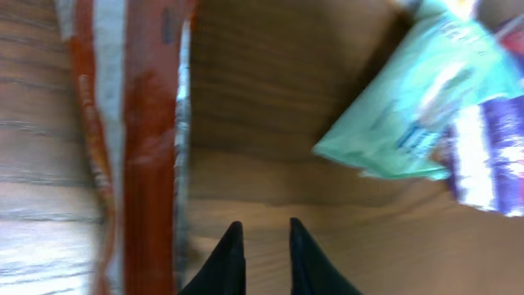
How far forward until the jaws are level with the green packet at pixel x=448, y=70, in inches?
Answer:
3.6 in
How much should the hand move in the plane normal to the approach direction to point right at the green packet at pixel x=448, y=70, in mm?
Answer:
right 112 mm; up 47 mm
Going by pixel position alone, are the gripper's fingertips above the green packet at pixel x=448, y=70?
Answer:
no
